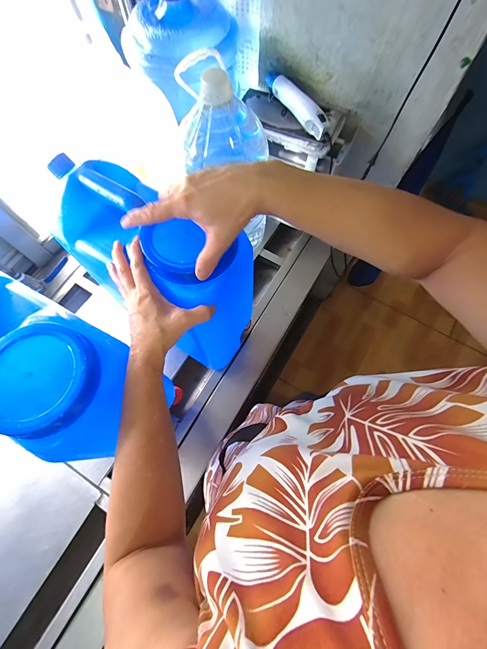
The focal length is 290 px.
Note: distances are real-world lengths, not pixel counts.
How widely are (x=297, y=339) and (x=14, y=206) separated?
1302 mm

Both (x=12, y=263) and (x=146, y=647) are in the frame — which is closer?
(x=146, y=647)

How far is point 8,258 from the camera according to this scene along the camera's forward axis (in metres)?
0.806

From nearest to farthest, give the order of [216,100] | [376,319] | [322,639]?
[322,639]
[216,100]
[376,319]

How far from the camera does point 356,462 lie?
204 mm

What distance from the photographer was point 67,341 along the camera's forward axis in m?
0.320

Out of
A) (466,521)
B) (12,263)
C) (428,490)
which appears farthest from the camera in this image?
(12,263)

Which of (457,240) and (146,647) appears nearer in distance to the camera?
(146,647)

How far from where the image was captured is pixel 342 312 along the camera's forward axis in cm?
165.0

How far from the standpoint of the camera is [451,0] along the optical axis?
1.593 feet

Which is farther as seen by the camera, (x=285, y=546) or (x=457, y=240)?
(x=457, y=240)

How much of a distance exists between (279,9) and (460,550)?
90.2 centimetres

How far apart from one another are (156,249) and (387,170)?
733mm

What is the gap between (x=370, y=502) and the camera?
0.181 metres

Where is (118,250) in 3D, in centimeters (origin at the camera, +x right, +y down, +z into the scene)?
(-16.8, -9.9, 39.4)

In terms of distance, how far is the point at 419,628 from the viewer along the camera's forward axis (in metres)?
0.119

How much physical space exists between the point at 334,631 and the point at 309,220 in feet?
0.939

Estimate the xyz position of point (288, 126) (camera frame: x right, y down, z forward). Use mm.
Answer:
(108, -473, 702)

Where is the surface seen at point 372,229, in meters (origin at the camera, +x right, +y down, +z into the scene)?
(0.119, -0.089, 0.274)

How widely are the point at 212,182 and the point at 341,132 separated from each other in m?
0.632

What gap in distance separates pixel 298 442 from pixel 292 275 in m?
0.622

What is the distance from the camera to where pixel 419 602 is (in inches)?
5.01

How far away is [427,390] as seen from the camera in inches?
9.65
